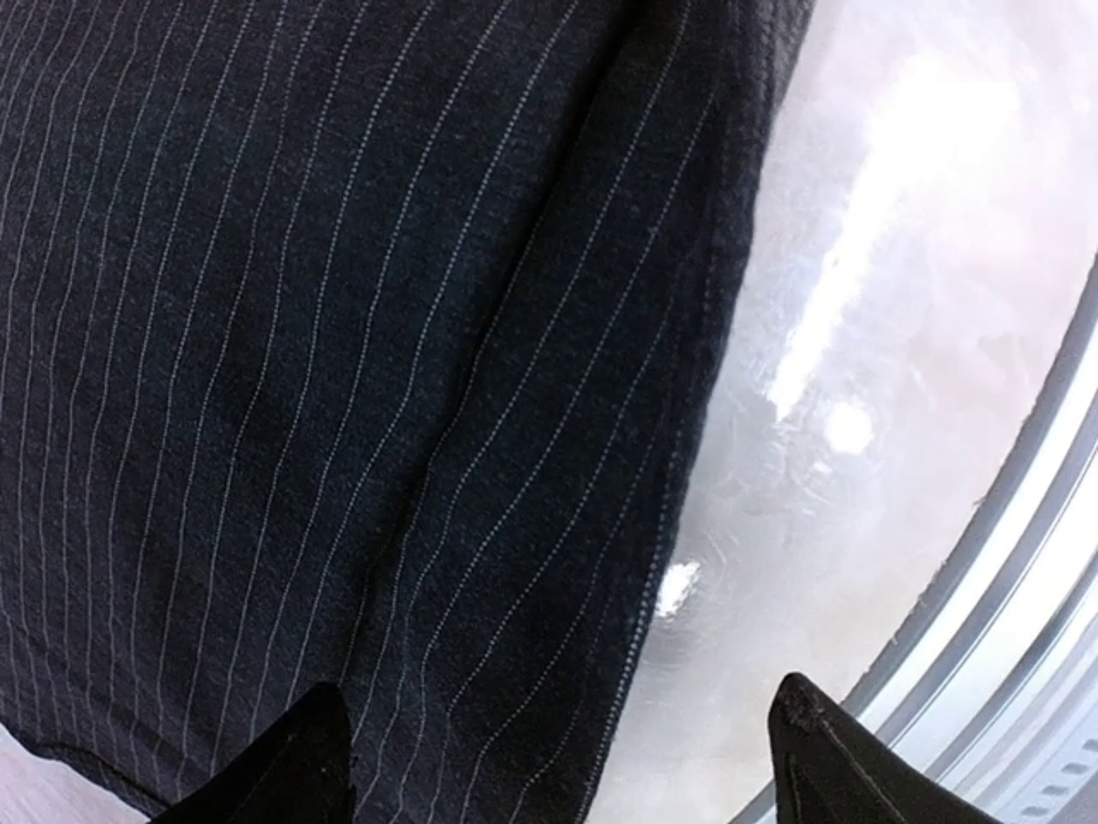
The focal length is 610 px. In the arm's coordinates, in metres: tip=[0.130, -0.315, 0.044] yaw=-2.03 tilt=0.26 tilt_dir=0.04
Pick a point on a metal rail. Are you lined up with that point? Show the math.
Metal rail: pixel (1030, 569)
Going straight down, the gripper lands at: (577, 603)
Offset right in the image ≈ 0.119 m
Offset up in the image ≈ 0.001 m
Image right, in the arm's axes = (cos(yaw), sin(yaw)) = (cos(-2.03), sin(-2.03)) = (-0.443, -0.896)
Image up, in the arm's axes = (-sin(yaw), cos(yaw)) = (0.896, -0.443)
Move = offset right × image right + offset up × image up = 0.119 × (-0.443, -0.896) + 0.001 × (0.896, -0.443) = (-0.052, -0.107) m
New position = tip + move = (0.130, -0.315) + (-0.052, -0.107) = (0.078, -0.422) m
Length of the move = √((-0.052)² + (-0.107)²) = 0.119 m
Lined up (within 0.02 m)? 0.119 ≥ 0.02, so no
